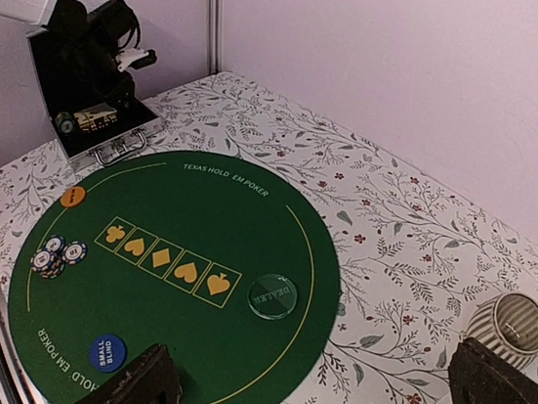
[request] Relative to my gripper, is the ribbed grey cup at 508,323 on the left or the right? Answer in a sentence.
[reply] With respect to the fingers, the ribbed grey cup at 508,323 is located on the right.
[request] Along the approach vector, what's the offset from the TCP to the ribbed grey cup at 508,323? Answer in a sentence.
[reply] The gripper's remaining advance to be level with the ribbed grey cup at 508,323 is 0.185 m.
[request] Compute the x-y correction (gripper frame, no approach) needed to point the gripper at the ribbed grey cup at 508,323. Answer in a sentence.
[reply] In the gripper frame, pointing the fingers straight at the ribbed grey cup at 508,323 calls for a shift of 0.255 m to the right and 0.212 m down.
